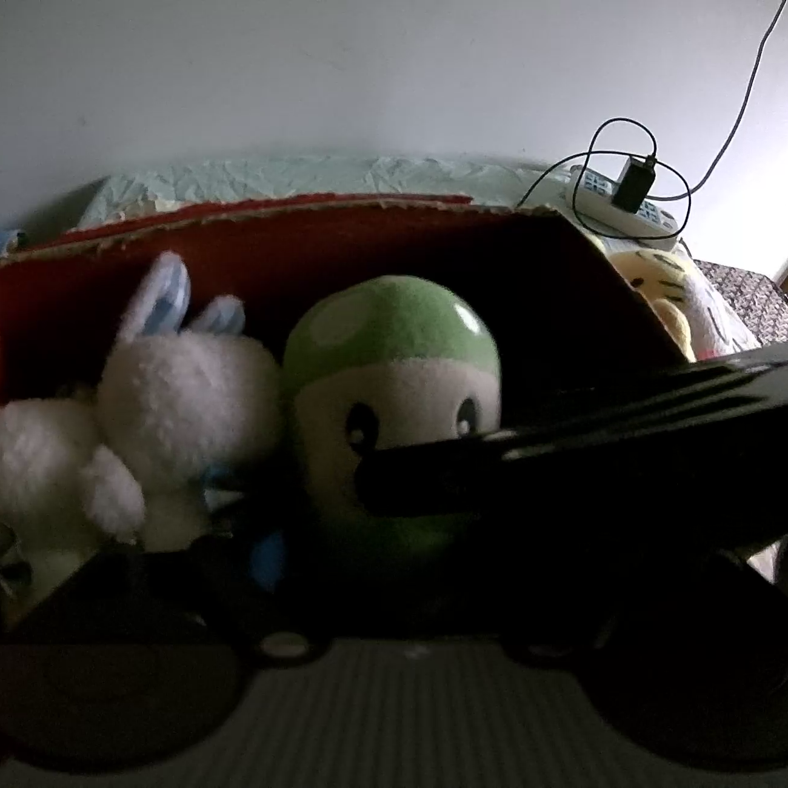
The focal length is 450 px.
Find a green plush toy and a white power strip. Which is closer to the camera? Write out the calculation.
Green plush toy: pixel (390, 362), depth ≈ 12.8 cm
White power strip: pixel (595, 190), depth ≈ 51.0 cm
Comparison: 12.8 < 51.0
Closer: green plush toy
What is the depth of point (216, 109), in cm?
38.9
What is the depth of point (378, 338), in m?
0.129
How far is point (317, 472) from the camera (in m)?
0.130
